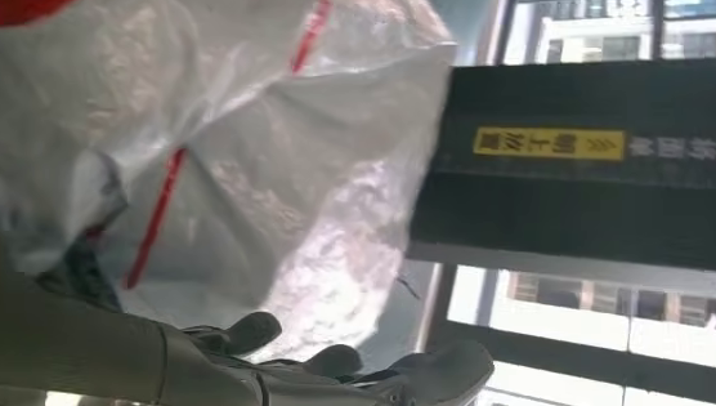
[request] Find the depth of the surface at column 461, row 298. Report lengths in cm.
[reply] About 268 centimeters
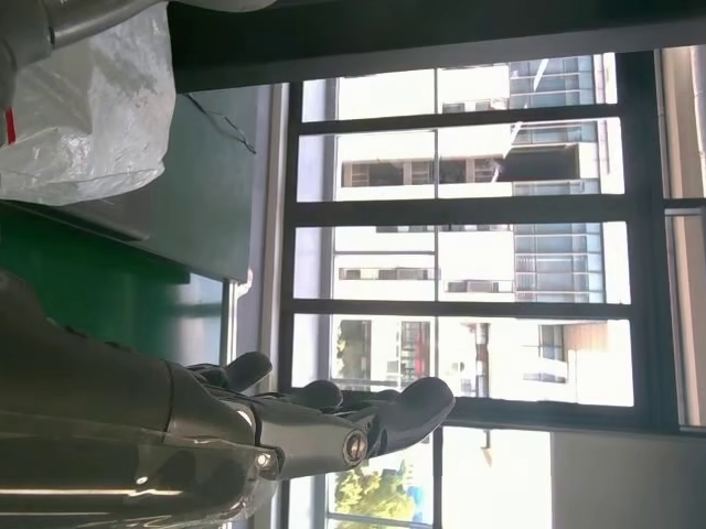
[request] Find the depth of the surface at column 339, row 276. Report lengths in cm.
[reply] About 286 centimeters
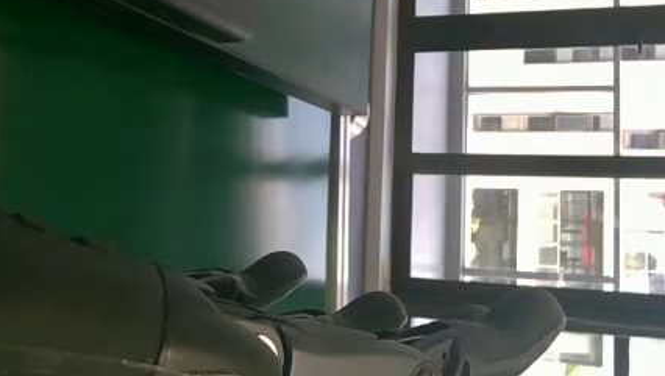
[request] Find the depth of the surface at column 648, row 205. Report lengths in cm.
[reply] About 245 centimeters
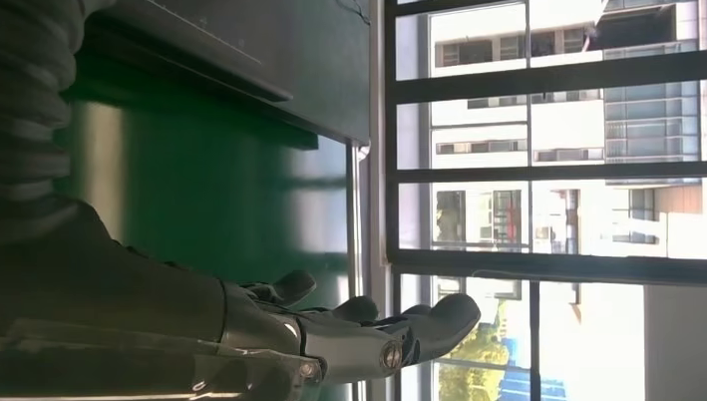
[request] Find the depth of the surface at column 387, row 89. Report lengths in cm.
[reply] About 273 centimeters
